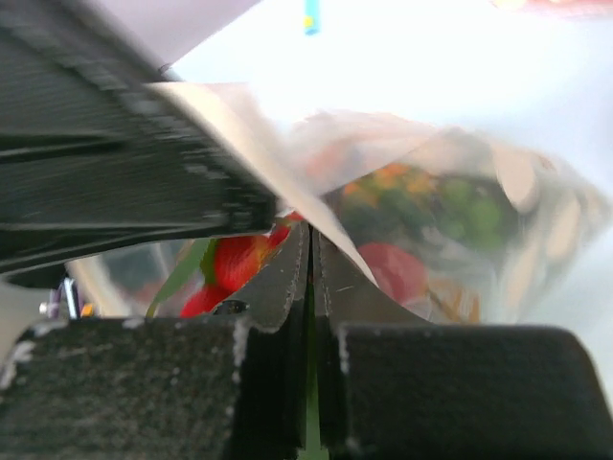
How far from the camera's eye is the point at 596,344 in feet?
0.842

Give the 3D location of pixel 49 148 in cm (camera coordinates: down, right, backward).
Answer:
(-1.6, -5.2, -7.4)

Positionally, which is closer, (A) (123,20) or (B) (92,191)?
(B) (92,191)

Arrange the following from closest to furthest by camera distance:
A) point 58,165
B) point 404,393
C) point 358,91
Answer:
point 404,393
point 58,165
point 358,91

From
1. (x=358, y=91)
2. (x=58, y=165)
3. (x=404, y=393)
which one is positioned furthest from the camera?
(x=358, y=91)

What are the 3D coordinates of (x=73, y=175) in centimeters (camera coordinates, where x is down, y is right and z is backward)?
(-1.1, -4.9, -7.8)

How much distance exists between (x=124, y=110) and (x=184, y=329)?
0.055m

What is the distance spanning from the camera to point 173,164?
0.081m

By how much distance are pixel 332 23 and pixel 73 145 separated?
525 millimetres

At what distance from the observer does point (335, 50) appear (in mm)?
490

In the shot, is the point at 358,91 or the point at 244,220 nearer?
the point at 244,220

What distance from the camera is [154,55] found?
1.707 feet

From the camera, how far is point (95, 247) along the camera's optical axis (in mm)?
88

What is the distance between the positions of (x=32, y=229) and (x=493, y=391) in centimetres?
9.3

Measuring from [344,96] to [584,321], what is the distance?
0.330 metres

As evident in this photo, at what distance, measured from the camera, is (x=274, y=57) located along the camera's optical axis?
526 millimetres

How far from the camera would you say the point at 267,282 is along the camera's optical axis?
92 millimetres

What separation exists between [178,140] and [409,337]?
0.064m

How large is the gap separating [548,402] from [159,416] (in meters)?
0.039

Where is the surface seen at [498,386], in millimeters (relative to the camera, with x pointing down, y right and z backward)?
(16, 20, -38)

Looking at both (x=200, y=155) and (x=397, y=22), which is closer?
(x=200, y=155)

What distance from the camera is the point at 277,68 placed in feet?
1.691

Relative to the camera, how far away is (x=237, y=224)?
9.1 cm
